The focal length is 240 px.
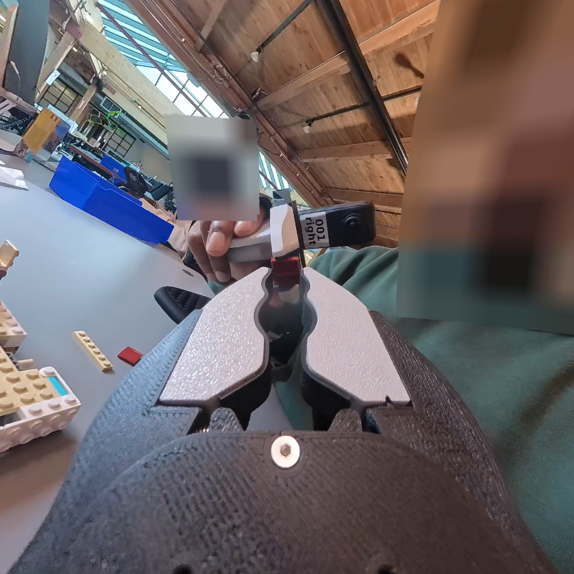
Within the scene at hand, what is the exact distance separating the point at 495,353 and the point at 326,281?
0.736 ft

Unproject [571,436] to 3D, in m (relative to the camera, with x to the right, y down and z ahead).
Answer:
(0.209, 0.110, 0.177)

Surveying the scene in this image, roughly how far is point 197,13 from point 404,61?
339.9 centimetres

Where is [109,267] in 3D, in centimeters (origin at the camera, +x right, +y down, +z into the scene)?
(-28.2, -3.1, 38.2)

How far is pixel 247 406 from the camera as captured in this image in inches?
2.84

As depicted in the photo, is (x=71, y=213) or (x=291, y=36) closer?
(x=71, y=213)

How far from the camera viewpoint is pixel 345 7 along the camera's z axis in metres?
2.39

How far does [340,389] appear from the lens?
6.6cm

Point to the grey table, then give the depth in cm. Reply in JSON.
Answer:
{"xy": [78, 273], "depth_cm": 30.5}

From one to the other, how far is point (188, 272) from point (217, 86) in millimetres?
5318

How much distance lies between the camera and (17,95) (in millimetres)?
780

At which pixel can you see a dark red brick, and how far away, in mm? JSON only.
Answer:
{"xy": [285, 273], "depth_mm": 139}

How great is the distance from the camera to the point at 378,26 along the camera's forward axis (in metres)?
2.36

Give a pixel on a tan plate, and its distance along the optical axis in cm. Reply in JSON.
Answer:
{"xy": [92, 350], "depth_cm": 20.5}

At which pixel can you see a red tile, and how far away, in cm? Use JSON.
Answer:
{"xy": [129, 355], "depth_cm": 22.7}

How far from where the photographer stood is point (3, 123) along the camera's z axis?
207.0 cm

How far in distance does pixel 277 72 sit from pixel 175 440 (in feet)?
16.42

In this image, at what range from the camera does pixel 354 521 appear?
41 millimetres

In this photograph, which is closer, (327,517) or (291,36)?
(327,517)

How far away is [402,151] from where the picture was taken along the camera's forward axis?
3.12 m

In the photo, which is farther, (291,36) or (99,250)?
(291,36)
